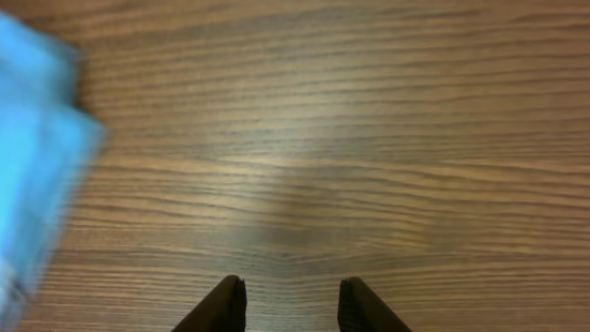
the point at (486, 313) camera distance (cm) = 27.1
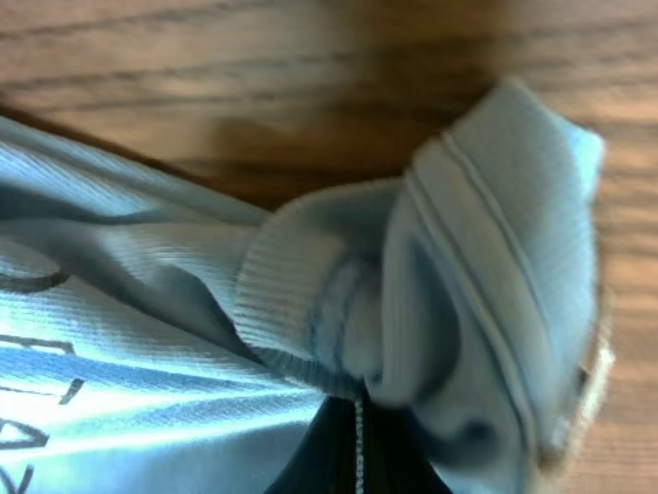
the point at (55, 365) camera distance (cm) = 10.7
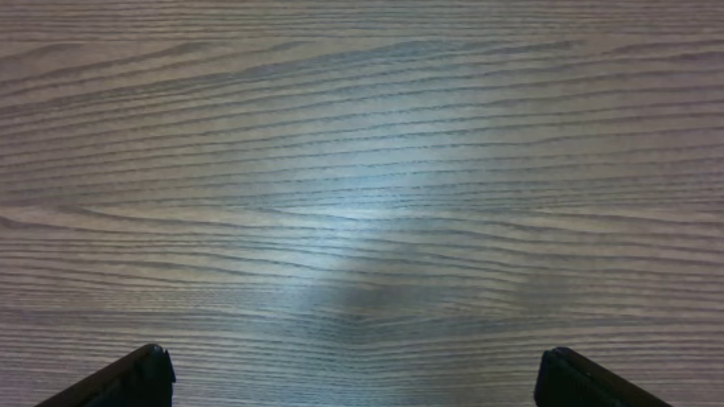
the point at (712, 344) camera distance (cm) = 28.6
